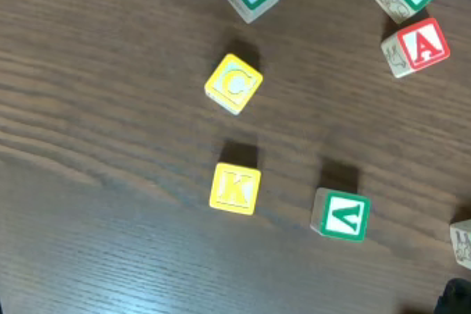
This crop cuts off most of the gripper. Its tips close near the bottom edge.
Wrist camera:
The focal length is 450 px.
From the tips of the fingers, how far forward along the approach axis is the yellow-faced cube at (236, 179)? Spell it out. nineteen centimetres
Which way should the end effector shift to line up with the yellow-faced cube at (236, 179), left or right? right
